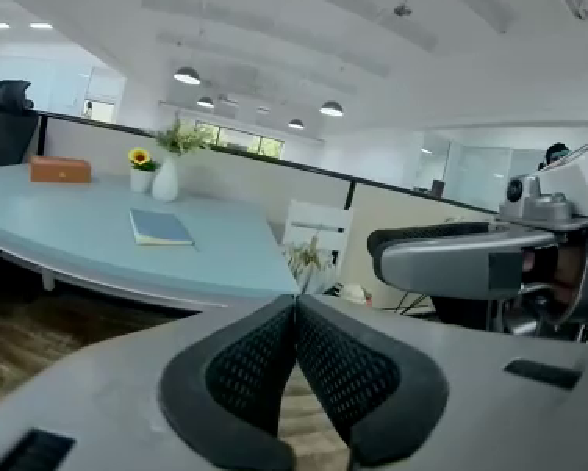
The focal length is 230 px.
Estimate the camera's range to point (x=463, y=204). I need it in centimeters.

173.6

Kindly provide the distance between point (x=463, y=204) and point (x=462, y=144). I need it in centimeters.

404.9

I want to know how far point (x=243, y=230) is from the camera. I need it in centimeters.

81.8

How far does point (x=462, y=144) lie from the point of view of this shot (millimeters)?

4471

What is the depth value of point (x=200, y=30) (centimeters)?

342.4

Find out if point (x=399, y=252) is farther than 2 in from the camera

yes

